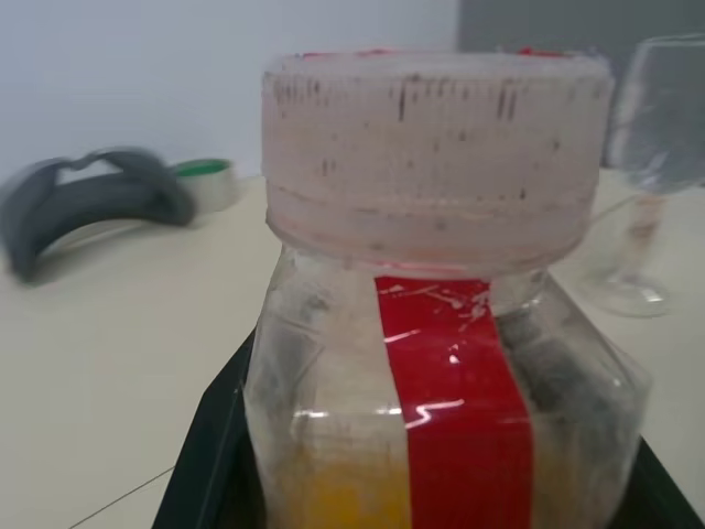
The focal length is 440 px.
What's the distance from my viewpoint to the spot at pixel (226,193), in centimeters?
Roughly 49.7 cm
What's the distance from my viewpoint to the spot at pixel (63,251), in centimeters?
Roughly 39.0 cm
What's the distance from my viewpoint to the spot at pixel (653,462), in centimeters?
Roughly 6.3 cm
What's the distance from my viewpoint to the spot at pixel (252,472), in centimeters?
Roughly 6.1 cm
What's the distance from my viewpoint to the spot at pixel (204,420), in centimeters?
Roughly 6.4 cm
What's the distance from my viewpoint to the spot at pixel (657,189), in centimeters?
Roughly 27.8 cm
